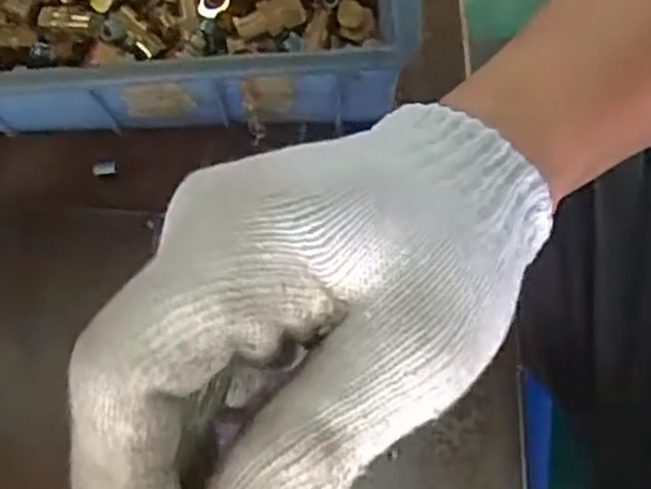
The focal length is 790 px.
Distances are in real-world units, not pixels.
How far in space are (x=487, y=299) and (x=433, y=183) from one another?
0.031 metres

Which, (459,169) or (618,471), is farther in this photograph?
(618,471)

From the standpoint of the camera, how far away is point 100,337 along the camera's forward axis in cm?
17.0

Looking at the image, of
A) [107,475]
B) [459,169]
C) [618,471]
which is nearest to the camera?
[107,475]

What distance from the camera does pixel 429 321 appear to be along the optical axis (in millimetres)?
182

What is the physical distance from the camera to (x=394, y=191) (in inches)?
7.51

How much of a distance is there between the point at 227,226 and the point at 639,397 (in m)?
0.381

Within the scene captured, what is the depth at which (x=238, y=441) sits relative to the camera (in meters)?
0.180

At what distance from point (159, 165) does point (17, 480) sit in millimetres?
156

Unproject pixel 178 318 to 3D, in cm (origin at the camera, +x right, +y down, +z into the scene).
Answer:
(-3.1, 1.5, 16.9)

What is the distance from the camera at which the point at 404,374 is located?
178 millimetres

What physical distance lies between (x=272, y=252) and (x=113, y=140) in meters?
0.251

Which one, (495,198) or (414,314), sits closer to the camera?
(414,314)

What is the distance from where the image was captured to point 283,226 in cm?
17.6

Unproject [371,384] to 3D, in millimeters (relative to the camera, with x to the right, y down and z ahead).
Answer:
(10, 31, 179)

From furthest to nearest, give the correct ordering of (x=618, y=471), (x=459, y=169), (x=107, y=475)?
(x=618, y=471), (x=459, y=169), (x=107, y=475)

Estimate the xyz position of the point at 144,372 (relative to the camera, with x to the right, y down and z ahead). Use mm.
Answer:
(-37, 26, 167)

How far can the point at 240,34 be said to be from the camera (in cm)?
36.1

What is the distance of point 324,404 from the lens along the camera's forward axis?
18.0 cm

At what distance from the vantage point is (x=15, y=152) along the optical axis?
1.305ft

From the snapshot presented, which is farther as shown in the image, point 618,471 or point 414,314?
point 618,471

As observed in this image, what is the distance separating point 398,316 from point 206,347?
43 millimetres

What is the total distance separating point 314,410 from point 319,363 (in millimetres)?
11
